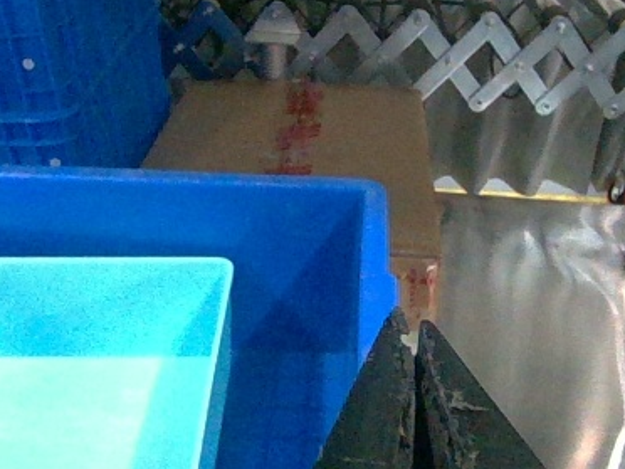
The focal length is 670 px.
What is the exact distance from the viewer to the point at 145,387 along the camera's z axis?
1.865 ft

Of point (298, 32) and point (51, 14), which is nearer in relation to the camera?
point (51, 14)

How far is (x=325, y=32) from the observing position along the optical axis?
1.075 meters

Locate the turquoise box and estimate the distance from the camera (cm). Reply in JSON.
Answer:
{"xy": [15, 394], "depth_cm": 56.9}

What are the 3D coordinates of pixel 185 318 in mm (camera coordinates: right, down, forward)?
(-104, 69, 565)

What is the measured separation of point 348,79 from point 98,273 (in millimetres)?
666

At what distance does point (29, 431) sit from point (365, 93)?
70.0cm

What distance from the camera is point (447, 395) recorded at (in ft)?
0.267

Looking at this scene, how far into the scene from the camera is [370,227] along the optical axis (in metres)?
0.473

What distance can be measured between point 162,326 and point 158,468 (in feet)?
0.370

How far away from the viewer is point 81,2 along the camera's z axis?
691 mm

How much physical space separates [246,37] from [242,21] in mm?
47

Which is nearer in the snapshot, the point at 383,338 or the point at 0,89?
the point at 383,338

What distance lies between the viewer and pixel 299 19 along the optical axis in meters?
1.083

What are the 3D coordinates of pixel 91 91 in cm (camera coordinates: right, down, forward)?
(-23.9, -15.5, 73.0)

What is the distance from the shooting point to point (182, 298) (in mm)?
555

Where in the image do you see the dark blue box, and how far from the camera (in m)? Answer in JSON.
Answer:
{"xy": [284, 276], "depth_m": 0.562}

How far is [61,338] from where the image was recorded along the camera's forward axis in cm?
58.1

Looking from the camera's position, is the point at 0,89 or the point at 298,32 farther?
the point at 298,32
